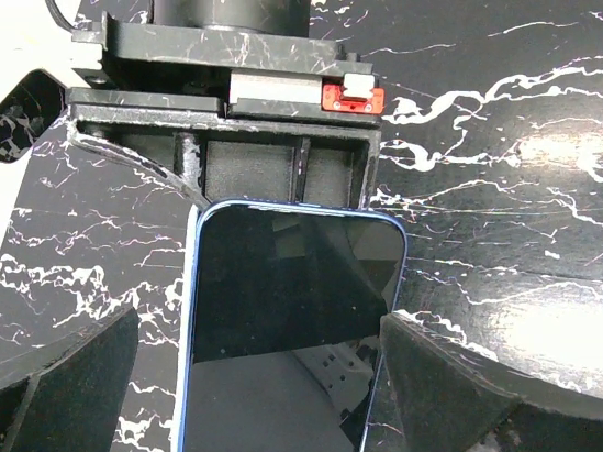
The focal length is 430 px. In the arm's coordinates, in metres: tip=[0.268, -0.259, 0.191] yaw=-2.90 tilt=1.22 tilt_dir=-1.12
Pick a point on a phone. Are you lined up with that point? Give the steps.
Phone: at (291, 283)
Spot straight below the gripper: (257, 323)
Gap right in the image: about 0.015 m
Gap up in the image: about 0.013 m
Image right, in the arm's axes = (cos(yaw), sin(yaw)) = (cos(-2.90), sin(-2.90)) = (-0.971, -0.239)
Image up, in the arm's axes = (-sin(yaw), cos(yaw)) = (0.239, -0.971)
Move = gap right * image right + gap up * image up = 0.015 * (-0.971, -0.239) + 0.013 * (0.239, -0.971) = (-0.011, -0.016) m
Goal = tip + move = (0.268, -0.259) + (-0.011, -0.016) = (0.257, -0.275) m
Distance to move = sqrt((-0.011)^2 + (-0.016)^2) = 0.019 m
Lined up (within 0.02 m)? 0.019 < 0.02, so yes
